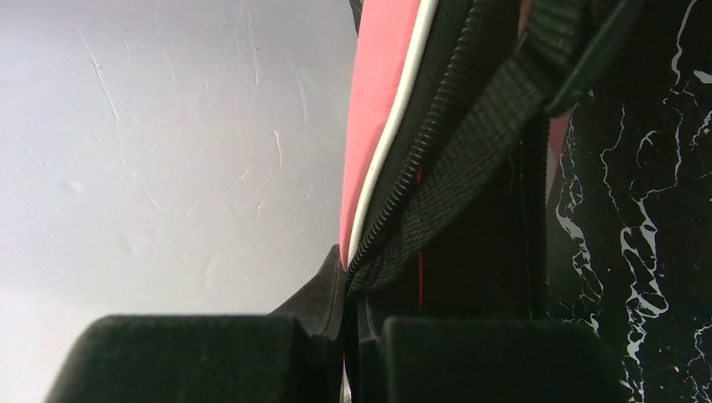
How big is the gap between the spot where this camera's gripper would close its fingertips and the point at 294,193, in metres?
0.47

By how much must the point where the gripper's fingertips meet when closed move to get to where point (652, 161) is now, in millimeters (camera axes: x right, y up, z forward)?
(195, 48, 85)

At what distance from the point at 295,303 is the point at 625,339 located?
1.137 feet

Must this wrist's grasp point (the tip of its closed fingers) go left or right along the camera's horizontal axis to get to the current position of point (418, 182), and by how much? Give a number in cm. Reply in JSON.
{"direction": "right", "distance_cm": 1.7}

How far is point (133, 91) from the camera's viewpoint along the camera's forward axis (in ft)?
1.51

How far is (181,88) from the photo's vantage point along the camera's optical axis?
19.08 inches

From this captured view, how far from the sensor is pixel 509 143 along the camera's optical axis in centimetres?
8.2

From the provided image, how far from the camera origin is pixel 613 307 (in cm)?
30.9

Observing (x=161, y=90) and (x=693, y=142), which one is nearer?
(x=693, y=142)

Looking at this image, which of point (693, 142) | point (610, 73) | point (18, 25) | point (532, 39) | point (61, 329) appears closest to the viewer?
point (532, 39)

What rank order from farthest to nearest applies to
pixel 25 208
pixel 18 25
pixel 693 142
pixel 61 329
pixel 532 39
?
pixel 61 329, pixel 25 208, pixel 18 25, pixel 693 142, pixel 532 39

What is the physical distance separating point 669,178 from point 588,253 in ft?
0.32

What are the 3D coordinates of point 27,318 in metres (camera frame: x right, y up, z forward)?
(-0.448, -0.154, 0.488)

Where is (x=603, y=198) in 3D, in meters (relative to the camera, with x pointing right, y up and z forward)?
(0.189, 0.005, 0.276)

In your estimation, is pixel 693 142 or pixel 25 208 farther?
pixel 25 208

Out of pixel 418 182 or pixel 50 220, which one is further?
pixel 50 220

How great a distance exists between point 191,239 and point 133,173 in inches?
4.93

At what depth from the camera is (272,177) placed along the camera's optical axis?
1.904 ft

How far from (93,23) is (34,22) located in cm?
5.5

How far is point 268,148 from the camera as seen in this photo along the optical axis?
563 mm

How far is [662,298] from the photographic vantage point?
0.874 feet

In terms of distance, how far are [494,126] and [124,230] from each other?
56.0cm

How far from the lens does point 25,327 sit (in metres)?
0.49

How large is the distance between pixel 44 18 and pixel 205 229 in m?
0.31

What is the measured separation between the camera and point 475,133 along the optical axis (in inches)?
3.28

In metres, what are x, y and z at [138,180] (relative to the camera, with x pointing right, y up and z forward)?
(-0.300, 0.034, 0.496)

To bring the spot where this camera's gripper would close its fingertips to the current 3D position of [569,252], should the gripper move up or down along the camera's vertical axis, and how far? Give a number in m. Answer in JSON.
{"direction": "down", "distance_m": 0.023}
